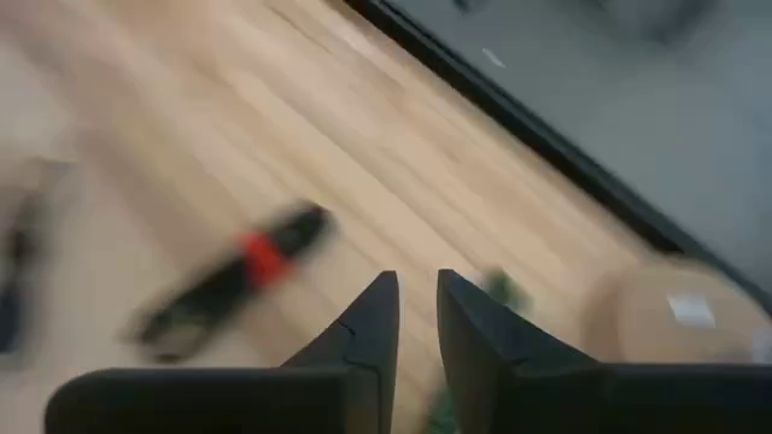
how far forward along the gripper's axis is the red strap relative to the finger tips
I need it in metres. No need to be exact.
0.11 meters

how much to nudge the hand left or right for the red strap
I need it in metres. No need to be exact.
Left: 0.08 meters

